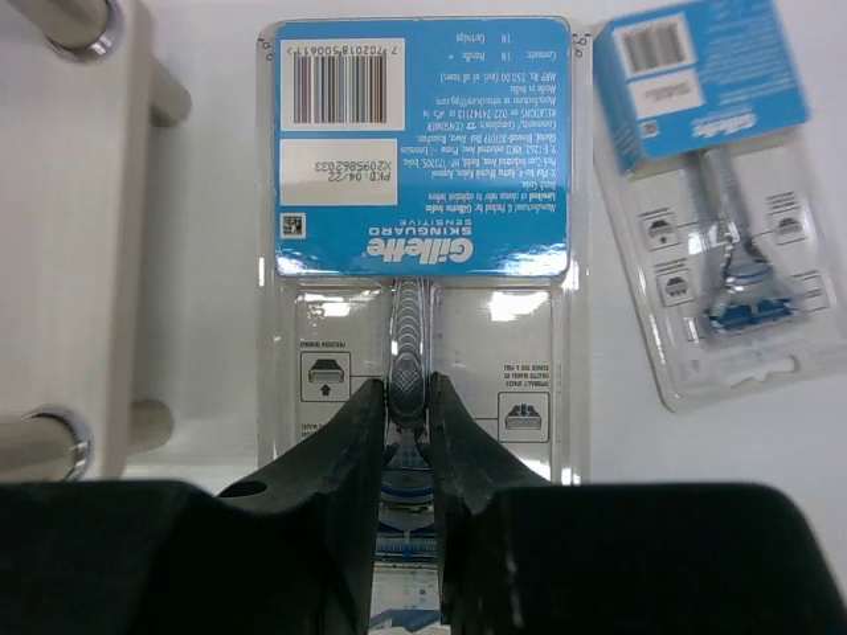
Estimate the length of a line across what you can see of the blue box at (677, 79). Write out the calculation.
Physical size ≈ 8.5 cm
Edge pixels: (602, 100), (787, 50)
Size in the image = √((787 − 602)² + (100 − 50)²) = 192 px
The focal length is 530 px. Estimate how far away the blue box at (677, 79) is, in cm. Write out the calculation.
Distance from the camera = focal length × physical size / size in the image = 530 × 8.5 / 192 = 23.5 cm
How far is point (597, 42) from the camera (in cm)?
24.6
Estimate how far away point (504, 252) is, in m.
0.143
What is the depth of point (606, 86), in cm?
24.6
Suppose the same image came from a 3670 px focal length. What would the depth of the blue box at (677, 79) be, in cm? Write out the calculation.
Distance from the camera = focal length × physical size / size in the image = 3670 × 8.5 / 192 = 162.5 cm
